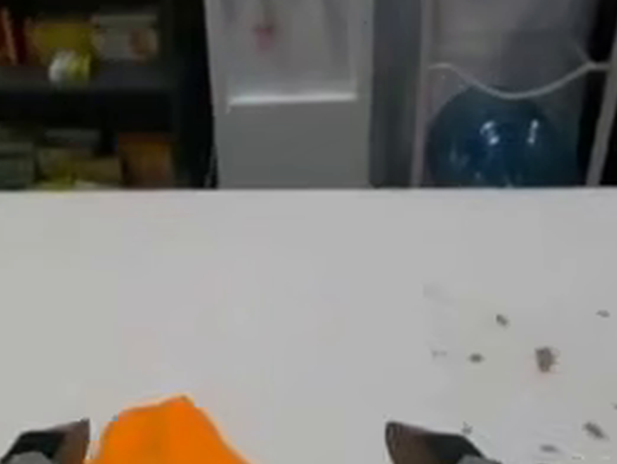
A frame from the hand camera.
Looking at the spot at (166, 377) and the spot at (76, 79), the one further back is the spot at (76, 79).
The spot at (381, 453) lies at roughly 12.2 inches from the camera.
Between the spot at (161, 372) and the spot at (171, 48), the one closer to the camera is the spot at (161, 372).
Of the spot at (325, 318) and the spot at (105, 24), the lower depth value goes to the spot at (325, 318).
